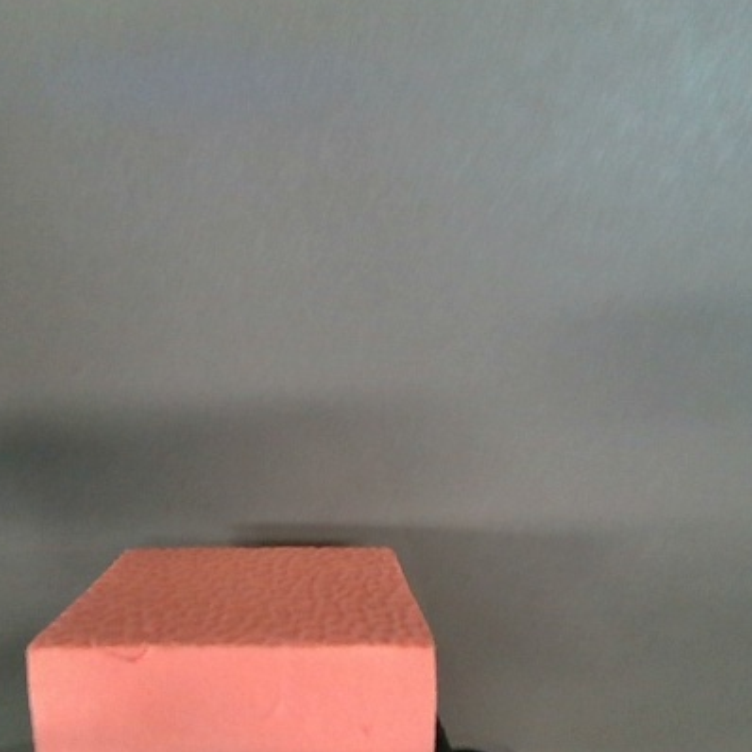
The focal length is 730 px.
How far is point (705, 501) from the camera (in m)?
0.17
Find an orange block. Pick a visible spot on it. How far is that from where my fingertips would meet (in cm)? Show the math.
Where the fingertips would meet: at (258, 692), depth: about 16.4 cm
Orange block: at (235, 679), depth: about 10.6 cm
Ahead = object depth - fingertip depth = 10.6 - 16.4 = -5.8 cm
Right of the fingertips: about 0.1 cm
Down from the fingertips: about -2.3 cm
Distance = sqrt(ahead^2 + right^2 + down^2) = sqrt((-5.8)^2 + 0.1^2 + (-2.3)^2) = 6.2 cm
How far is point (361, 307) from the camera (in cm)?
17.7
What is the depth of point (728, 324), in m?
0.17
